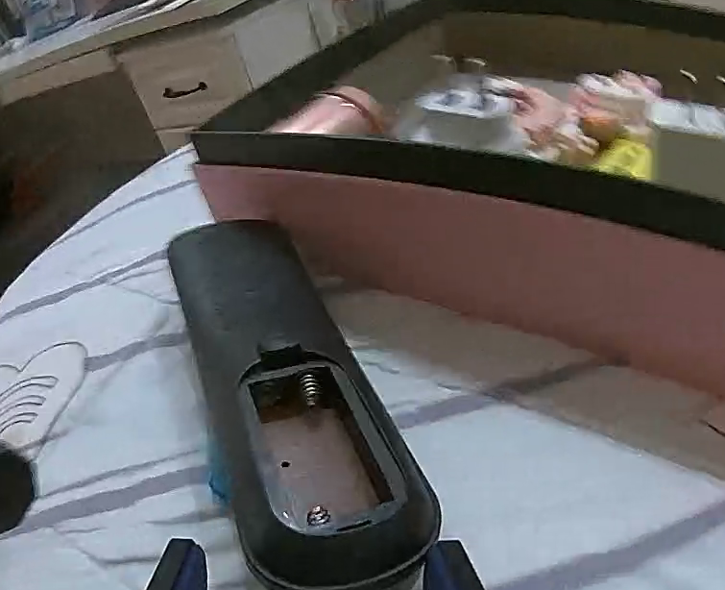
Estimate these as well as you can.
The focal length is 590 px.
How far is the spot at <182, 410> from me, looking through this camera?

The depth is 18.0 cm.

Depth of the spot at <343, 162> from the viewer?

Maybe 18.6 cm.

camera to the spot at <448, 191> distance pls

16.8 cm.

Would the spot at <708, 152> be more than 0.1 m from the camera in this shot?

Yes.

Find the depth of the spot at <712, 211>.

That's 12.4 cm.

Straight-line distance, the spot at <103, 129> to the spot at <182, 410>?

Roughly 236.0 cm in a straight line.

